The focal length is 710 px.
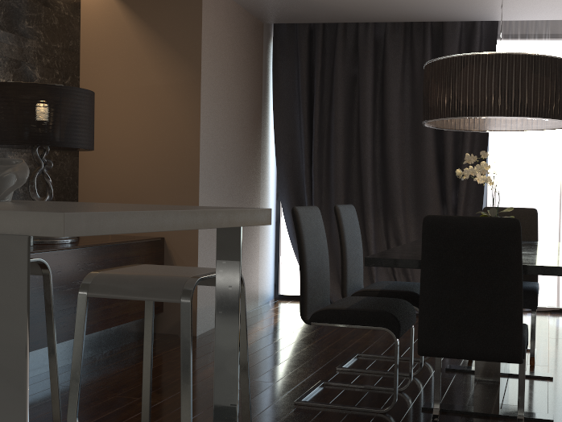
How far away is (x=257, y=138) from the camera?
6.23 m

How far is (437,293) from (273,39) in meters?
4.34

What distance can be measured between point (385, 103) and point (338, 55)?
596 millimetres

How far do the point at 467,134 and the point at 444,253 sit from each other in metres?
3.63

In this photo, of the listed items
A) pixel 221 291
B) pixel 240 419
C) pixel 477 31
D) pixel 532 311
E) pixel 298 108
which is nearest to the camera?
pixel 221 291

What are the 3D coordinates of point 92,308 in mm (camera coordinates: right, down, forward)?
(-1119, 583, 4441)

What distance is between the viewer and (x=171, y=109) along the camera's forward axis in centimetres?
514

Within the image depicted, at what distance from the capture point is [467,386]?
376cm

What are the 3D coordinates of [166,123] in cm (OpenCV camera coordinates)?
(-80, -62, 516)

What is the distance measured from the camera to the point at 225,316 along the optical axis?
1.80 meters

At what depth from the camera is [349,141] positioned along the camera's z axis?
6.38m

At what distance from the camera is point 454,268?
265 centimetres

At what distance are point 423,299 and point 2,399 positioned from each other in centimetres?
177

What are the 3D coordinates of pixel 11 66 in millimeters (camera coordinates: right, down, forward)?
(-1692, -919, 4783)

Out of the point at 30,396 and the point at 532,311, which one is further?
the point at 532,311

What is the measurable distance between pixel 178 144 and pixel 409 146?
7.19 feet

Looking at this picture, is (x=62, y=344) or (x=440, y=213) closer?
(x=62, y=344)

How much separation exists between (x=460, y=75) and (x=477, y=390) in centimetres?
150

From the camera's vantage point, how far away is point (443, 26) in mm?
6079

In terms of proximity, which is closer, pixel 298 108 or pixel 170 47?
pixel 170 47

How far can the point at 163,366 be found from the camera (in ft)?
13.9

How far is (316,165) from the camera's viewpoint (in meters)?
6.40

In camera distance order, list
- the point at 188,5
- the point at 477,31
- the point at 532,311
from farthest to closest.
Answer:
the point at 477,31, the point at 188,5, the point at 532,311
